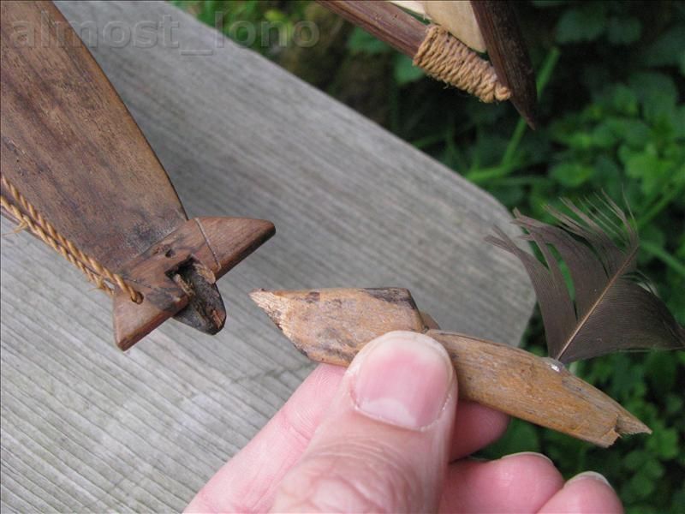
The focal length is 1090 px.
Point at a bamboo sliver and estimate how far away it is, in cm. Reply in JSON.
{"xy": [470, 360], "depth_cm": 20.9}
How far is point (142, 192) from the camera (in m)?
0.22
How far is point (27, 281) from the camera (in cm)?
25.7
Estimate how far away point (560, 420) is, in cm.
20.8
